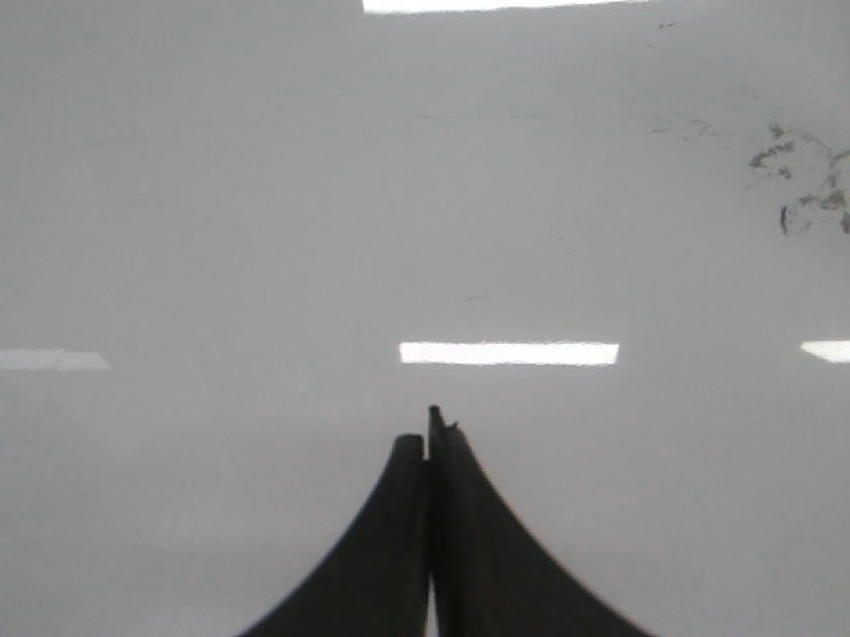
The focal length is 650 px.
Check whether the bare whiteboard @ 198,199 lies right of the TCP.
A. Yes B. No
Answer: B
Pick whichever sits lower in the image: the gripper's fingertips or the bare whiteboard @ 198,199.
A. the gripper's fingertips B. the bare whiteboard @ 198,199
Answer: A
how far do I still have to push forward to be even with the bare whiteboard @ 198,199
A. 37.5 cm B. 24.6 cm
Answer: B
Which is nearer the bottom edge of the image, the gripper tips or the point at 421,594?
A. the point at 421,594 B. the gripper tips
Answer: A
